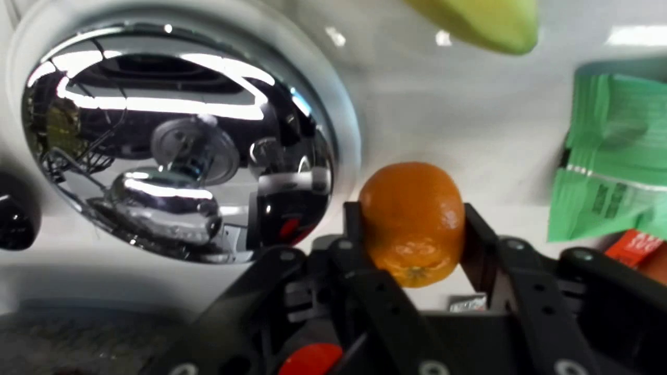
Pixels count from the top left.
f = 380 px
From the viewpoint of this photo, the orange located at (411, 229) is 140 millimetres away.
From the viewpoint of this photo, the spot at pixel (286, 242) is 189 millimetres away.
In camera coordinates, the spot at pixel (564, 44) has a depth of 150 millimetres.
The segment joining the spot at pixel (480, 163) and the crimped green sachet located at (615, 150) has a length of 54 millimetres.
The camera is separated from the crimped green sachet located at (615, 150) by 163 millimetres.
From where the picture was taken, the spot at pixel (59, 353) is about 235 millimetres away.
